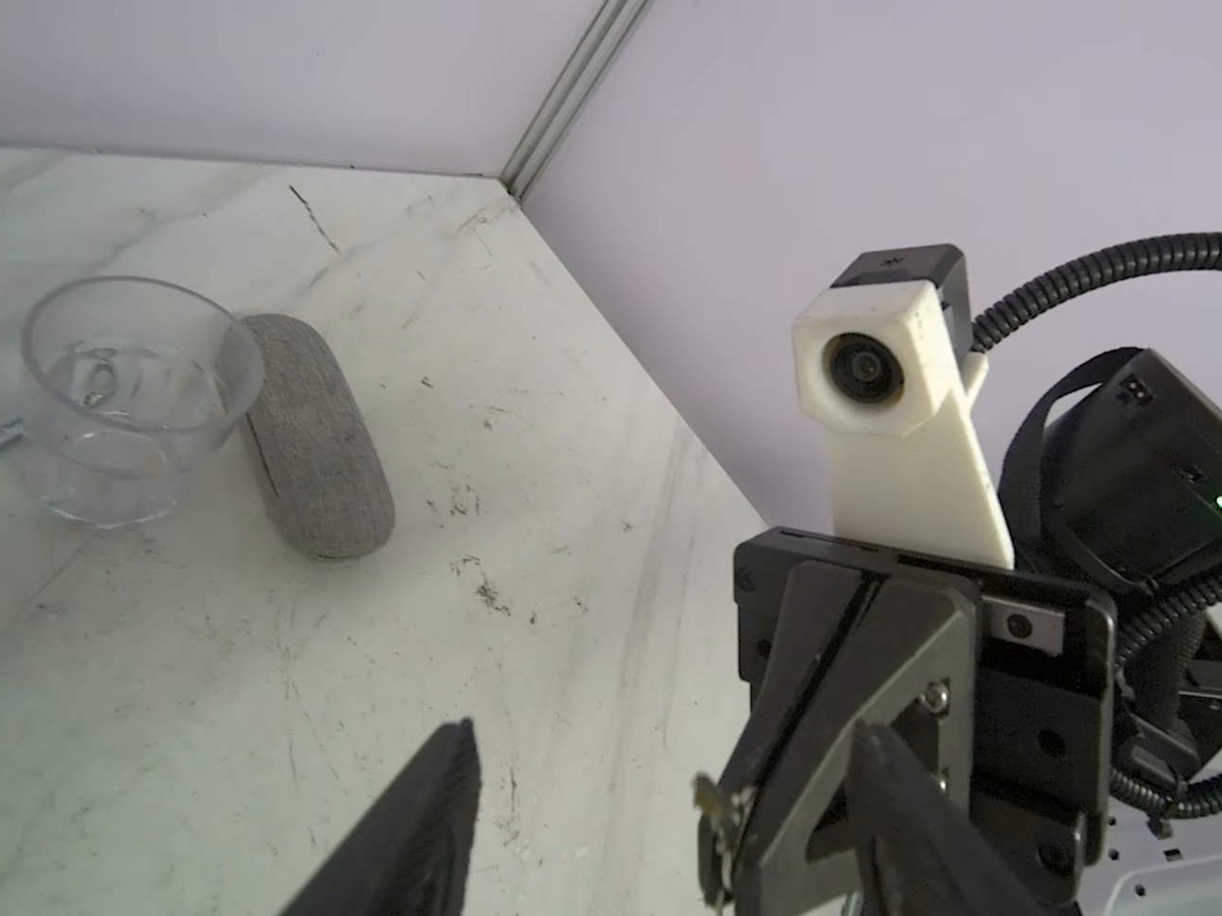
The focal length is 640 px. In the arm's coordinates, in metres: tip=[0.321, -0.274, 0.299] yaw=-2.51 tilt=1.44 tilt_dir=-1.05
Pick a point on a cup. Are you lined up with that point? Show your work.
Cup: pixel (137, 357)
Where the gripper would land, going straight down: below the picture
Error right in the picture ≈ -0.157 m
Error up in the picture ≈ 0.219 m
Picture right, in the arm's axes = (cos(yaw), sin(yaw)) = (cos(-2.51), sin(-2.51)) = (-0.807, -0.590)
Picture up, in the arm's axes = (-sin(yaw), cos(yaw)) = (0.590, -0.807)
Move = error right * picture right + error up * picture up = -0.157 * (-0.807, -0.590) + 0.219 * (0.590, -0.807) = (0.256, -0.084) m
New position = tip + move = (0.321, -0.274) + (0.256, -0.084) = (0.577, -0.358) m
Length of the move = sqrt(0.256^2 + (-0.084)^2) = 0.269 m
Lined up (within 0.02 m)? 0.269 >= 0.02, so no
